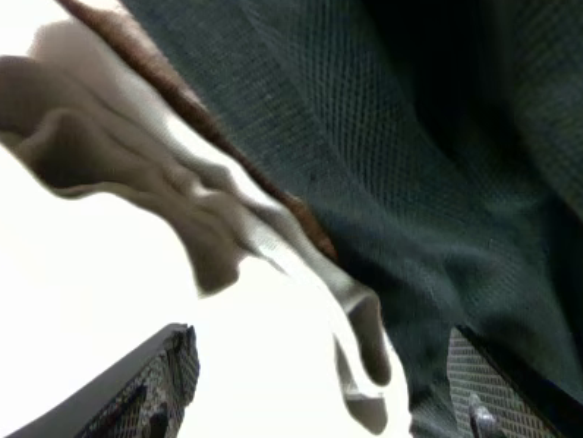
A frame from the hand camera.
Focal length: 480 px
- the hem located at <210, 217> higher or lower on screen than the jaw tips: higher
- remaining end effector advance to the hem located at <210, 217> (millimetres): 15
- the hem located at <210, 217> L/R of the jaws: left
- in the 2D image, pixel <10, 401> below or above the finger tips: below
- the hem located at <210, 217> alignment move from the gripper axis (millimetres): left: 24, up: 21
